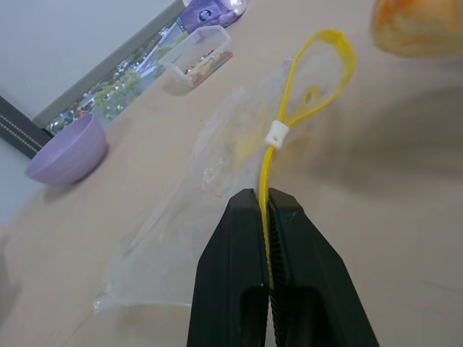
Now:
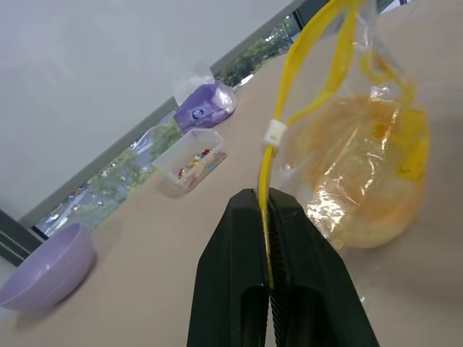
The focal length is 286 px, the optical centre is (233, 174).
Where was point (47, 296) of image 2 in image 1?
[67, 174]
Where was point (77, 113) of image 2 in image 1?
[80, 11]
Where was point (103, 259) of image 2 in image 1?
[114, 148]
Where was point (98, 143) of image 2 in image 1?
[103, 46]
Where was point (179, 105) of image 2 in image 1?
[186, 5]
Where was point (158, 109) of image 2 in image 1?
[163, 13]
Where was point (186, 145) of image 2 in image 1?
[192, 46]
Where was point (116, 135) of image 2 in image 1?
[121, 39]
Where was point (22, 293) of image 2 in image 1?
[45, 167]
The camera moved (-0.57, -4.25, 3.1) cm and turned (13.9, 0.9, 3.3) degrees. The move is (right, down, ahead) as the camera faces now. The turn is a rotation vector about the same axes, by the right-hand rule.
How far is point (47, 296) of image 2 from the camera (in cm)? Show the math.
In image 1: (67, 174)
Lens distortion: too large to triangulate
Estimated depth ≈ 33.0 cm
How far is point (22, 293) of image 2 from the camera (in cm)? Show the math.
In image 1: (45, 167)
Lens distortion: too large to triangulate
Estimated depth ≈ 31.2 cm
